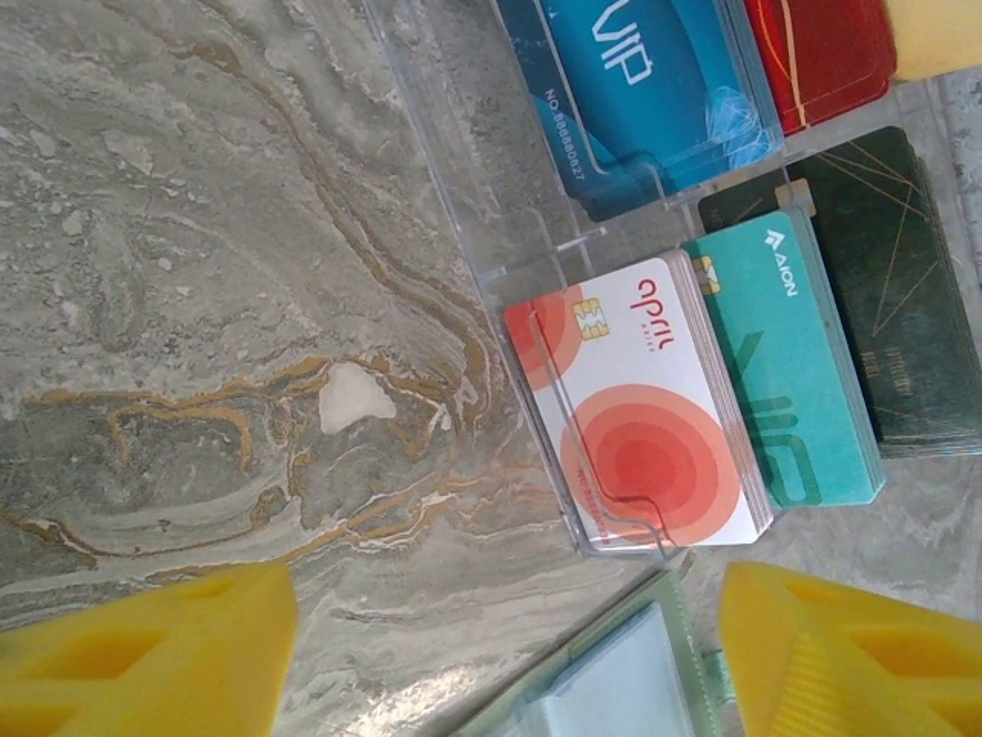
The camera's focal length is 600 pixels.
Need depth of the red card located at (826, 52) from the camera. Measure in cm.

approximately 14.5 cm

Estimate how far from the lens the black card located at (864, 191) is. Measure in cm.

approximately 15.1 cm

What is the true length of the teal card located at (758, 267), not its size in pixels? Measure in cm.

approximately 8.1 cm

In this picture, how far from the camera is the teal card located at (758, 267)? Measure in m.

approximately 0.154 m

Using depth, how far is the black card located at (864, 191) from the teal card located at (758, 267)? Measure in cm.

approximately 3.2 cm

